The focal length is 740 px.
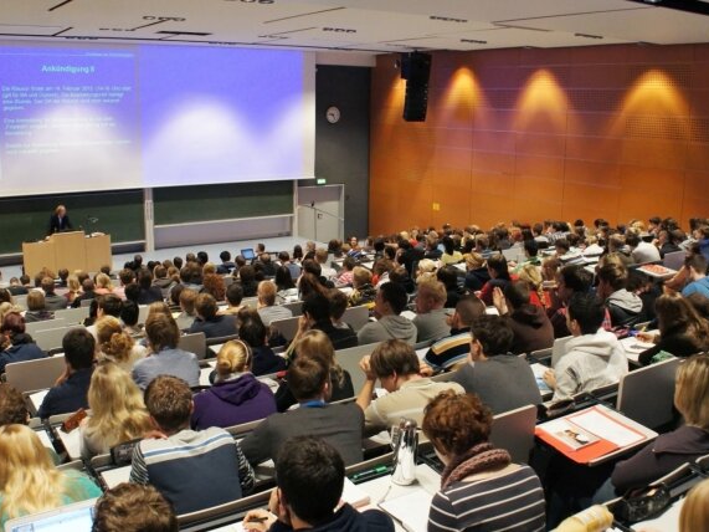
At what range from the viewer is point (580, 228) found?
10707 millimetres

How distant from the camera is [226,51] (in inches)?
608

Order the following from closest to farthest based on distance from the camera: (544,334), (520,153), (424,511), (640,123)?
(424,511), (544,334), (640,123), (520,153)

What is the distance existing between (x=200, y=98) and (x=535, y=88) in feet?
22.2

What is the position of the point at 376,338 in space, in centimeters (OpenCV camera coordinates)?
(16, 51, 524)

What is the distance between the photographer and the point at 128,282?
30.2ft

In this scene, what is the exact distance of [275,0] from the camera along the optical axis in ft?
26.7

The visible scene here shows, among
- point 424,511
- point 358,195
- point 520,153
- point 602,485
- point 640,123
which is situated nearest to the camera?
point 424,511

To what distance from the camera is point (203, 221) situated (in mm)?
16193

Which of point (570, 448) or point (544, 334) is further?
point (544, 334)

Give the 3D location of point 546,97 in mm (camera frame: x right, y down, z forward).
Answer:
(3576, -3126, 13712)

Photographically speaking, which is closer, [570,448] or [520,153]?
[570,448]

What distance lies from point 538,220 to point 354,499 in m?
12.1

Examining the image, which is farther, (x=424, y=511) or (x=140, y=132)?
(x=140, y=132)

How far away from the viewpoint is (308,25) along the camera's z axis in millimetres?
11047

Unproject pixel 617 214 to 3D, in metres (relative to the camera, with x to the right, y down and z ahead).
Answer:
(4.56, -0.89, 12.77)

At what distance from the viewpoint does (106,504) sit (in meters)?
2.07

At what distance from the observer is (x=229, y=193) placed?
16.4 meters

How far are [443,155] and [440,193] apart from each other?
826 mm

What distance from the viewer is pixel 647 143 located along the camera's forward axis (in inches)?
478

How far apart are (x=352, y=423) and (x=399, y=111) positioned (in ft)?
47.3

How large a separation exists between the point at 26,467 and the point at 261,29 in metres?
9.96

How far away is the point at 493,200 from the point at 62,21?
8.61 m
